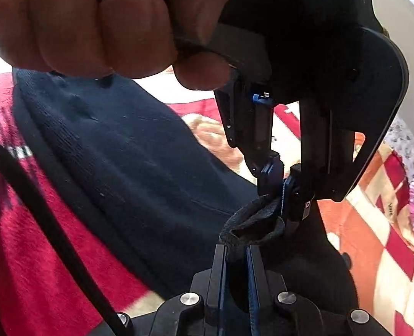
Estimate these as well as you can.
**How big is the depth gap between the surface at (393,202) and the surface at (265,284)? (in cm)**
69.3

**Need depth of the surface at (72,159) from the camera. (in cm)**
15.0

**For my depth test, please say which of the surface at (383,169) and the surface at (68,89) is the farther object.**
surface at (383,169)

**how about the surface at (183,115), is it farther than 41 cm from the camera**
no

**In this picture, how far from the camera is the surface at (216,317)? (in cm)**
6.5

